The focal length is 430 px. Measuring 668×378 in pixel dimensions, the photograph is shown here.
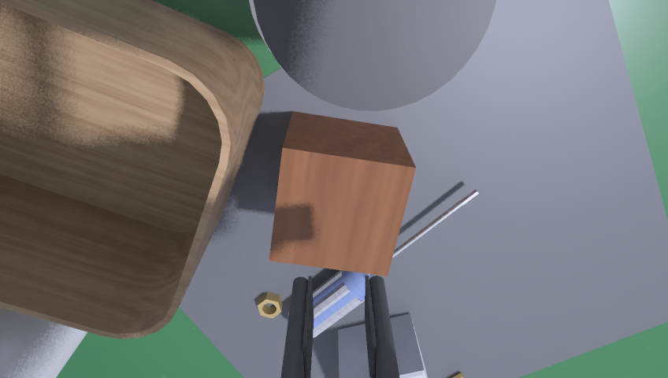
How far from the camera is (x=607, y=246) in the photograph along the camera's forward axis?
248 mm

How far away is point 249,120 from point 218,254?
104 millimetres

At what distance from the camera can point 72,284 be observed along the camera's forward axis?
182mm

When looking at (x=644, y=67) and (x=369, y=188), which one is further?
(x=644, y=67)

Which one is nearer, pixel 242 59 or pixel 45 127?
pixel 242 59

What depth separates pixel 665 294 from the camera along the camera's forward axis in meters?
0.263

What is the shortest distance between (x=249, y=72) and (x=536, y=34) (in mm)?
131

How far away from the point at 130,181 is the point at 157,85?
0.179 feet

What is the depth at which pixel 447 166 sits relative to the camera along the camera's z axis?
22.6 cm

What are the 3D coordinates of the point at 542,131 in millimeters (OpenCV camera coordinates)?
(105, -29, 219)

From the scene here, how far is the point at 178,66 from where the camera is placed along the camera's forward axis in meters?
0.127

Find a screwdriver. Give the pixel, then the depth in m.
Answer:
(353, 283), 0.234 m

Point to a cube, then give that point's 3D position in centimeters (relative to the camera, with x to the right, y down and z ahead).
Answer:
(340,194), at (0.3, 0.2, 17.4)

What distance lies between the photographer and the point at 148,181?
22.5 centimetres

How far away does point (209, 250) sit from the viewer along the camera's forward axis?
0.247m

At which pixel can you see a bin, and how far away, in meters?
(115, 157), 0.219 meters

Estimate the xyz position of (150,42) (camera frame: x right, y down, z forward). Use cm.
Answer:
(-5.6, -4.5, 13.3)

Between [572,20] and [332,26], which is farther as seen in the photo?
[572,20]

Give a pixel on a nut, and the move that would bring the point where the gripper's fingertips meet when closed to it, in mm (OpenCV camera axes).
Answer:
(269,309), offset (-40, 39, 128)

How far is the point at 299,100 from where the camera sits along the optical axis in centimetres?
21.1

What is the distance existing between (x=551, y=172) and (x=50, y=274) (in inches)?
9.50
